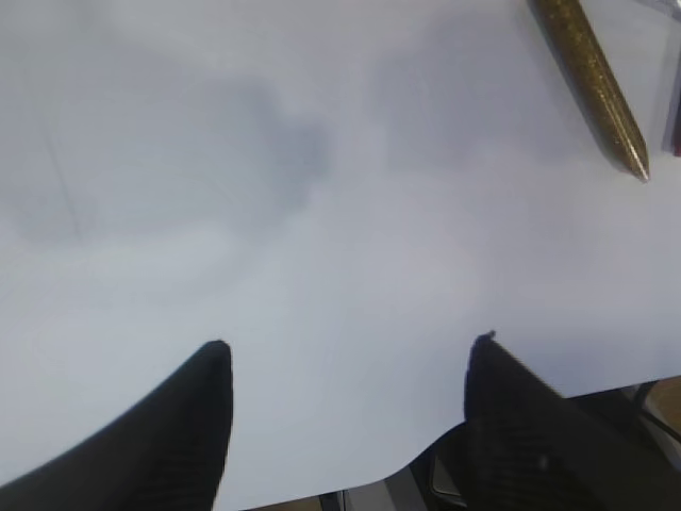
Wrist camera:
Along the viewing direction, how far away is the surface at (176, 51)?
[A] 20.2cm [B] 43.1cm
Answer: A
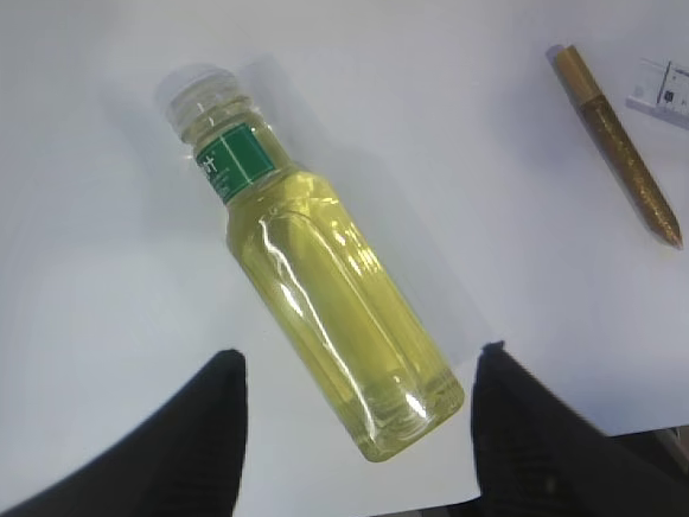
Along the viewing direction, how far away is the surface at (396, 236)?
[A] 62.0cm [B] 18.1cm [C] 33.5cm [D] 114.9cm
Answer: C
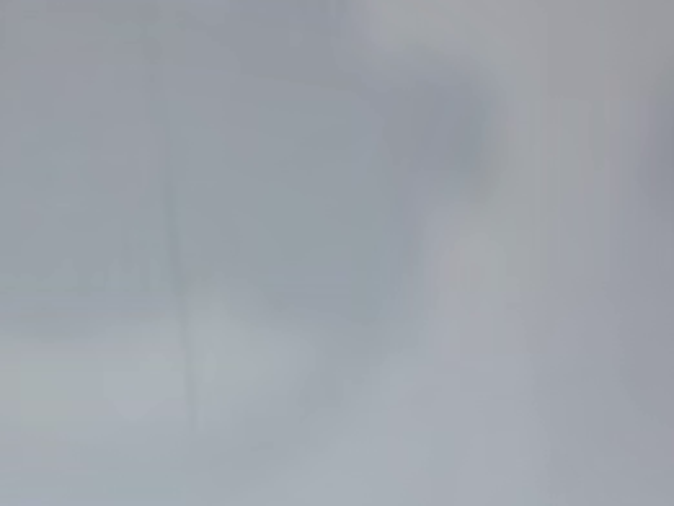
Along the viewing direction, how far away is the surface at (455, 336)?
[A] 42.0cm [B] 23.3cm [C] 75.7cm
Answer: B
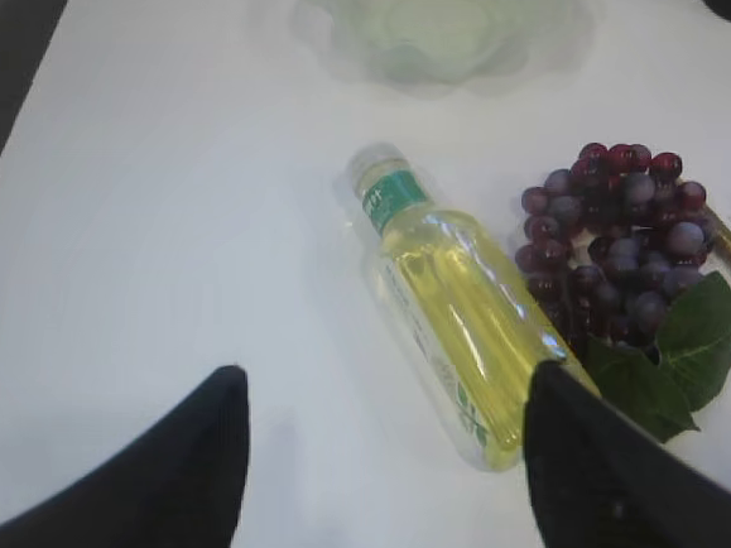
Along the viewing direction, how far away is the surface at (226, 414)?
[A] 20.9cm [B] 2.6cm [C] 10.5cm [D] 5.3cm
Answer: C
